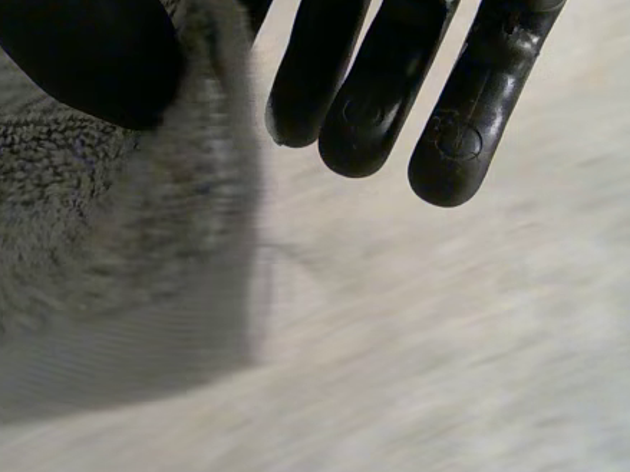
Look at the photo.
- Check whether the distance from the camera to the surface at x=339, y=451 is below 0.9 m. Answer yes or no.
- yes
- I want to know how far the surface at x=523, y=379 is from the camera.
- The camera is 662 mm from the surface at x=523, y=379.
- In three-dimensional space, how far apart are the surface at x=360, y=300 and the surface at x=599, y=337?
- ~318 mm
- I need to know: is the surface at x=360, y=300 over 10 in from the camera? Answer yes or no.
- yes
